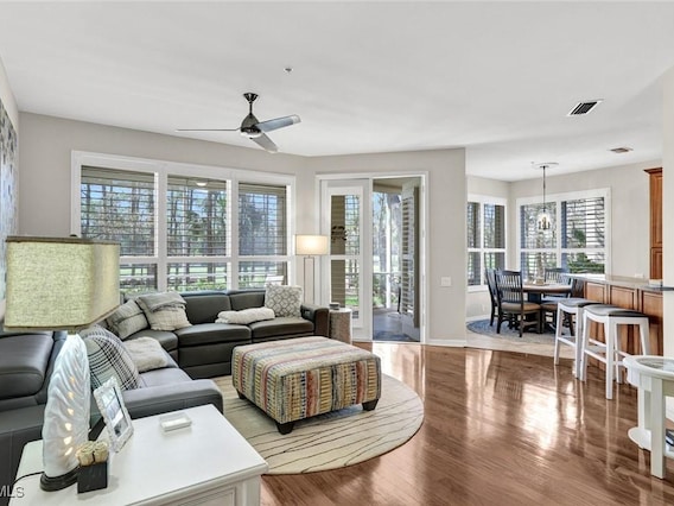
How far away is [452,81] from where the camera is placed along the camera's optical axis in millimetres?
3479

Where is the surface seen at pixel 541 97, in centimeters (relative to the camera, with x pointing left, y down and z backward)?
(-193, -147, -389)

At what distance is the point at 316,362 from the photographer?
3037 millimetres

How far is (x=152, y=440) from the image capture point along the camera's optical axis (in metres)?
1.56

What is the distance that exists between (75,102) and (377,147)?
367 centimetres

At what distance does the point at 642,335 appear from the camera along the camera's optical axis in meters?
3.68

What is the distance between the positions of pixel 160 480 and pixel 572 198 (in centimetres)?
847

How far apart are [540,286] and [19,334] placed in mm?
6805

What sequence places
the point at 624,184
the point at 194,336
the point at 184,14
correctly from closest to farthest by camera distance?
the point at 184,14
the point at 194,336
the point at 624,184

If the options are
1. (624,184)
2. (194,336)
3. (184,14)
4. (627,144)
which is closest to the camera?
(184,14)

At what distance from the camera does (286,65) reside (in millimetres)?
3118

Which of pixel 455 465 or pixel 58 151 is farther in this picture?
pixel 58 151

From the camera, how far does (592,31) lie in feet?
8.85

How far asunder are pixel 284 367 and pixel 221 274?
289 centimetres

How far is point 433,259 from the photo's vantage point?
5907mm

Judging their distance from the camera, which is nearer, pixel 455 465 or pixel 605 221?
pixel 455 465

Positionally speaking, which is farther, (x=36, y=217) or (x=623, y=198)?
(x=623, y=198)

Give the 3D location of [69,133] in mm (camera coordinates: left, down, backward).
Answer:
(2982, -1328, -4371)

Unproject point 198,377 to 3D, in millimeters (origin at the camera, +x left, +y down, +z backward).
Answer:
(1422, 1273, -4080)

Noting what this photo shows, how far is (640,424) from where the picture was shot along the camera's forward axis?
2.93m

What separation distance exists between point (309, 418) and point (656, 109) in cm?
458

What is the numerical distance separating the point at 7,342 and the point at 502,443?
10.3ft

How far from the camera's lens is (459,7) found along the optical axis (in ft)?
7.87
